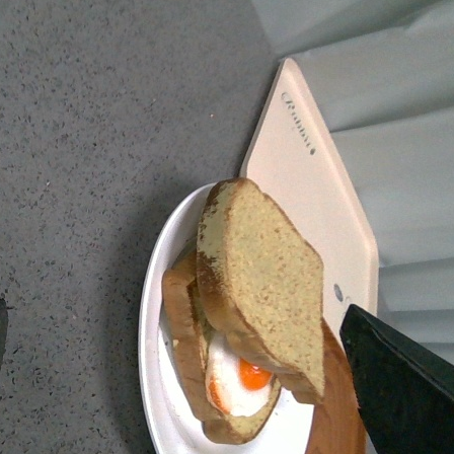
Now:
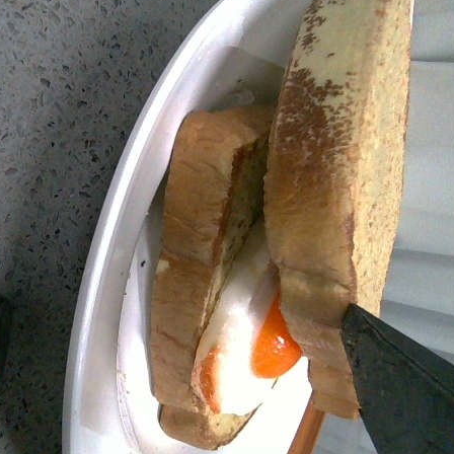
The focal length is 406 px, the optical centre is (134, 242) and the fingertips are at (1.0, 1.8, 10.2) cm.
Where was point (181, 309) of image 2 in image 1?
[191, 362]
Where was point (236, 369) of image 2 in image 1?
[231, 388]
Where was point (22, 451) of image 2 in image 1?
out of view
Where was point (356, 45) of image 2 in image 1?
[218, 238]
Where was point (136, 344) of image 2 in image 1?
[176, 387]
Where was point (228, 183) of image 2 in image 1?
[188, 300]
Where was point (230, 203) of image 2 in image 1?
[194, 307]
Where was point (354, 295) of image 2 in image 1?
[258, 336]
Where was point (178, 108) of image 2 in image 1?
[159, 271]
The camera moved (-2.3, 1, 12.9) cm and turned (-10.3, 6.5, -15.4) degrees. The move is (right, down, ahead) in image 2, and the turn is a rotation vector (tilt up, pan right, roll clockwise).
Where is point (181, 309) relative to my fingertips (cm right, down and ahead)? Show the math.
Same point in image 1: (191, 362)
Lens distortion: small
Without the rotation = (191, 362) rotated by (10.3, -6.5, 15.4) degrees = (121, 290)
Shift in x = 121 - 181 = -60 px
Pixels from centre = 121 - 134 = -13 px
Depth = (focal length * move right - pixels from centre * move ahead) / shift = (406 * (-2.3) - (-13) * 12.9) / (-60) = (-933.8 - (-167.7)) / (-60) = -766.1 / (-60) = 12.8 cm
Right of the camera = (x - centre x) * depth / focal length = (181 - 134) * 12.8 / 406 = 1.5 cm
Down from the camera = (y - centre y) * depth / focal length = (309 - 242) * 12.8 / 406 = 2.1 cm
Offset = (right, down, depth) - fingertips = (1.5, 2.1, 12.8) - (1.0, 1.8, 10.2) = (0.5, 0.3, 2.6) cm
Is that point where the fingertips would close? no
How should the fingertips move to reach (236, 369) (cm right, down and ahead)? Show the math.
Same point in image 1: (231, 388)
Lens distortion: small
Without the rotation = (231, 388) rotated by (10.3, -6.5, 15.4) degrees = (150, 322)
Shift in x = 150 - 236 = -86 px
Pixels from centre = 150 - 134 = 16 px
Depth = (focal length * move right - pixels from centre * move ahead) / shift = (406 * (-2.3) - 16 * 12.9) / (-86) = (-933.8 - 206.4) / (-86) = -1140.2 / (-86) = 13.3 cm
Right of the camera = (x - centre x) * depth / focal length = (236 - 134) * 13.3 / 406 = 3.3 cm
Down from the camera = (y - centre y) * depth / focal length = (369 - 242) * 13.3 / 406 = 4.2 cm
Offset = (right, down, depth) - fingertips = (3.3, 4.2, 13.3) - (1.0, 1.8, 10.2) = (2.3, 2.4, 3.1) cm
Is that point where the fingertips would close? no
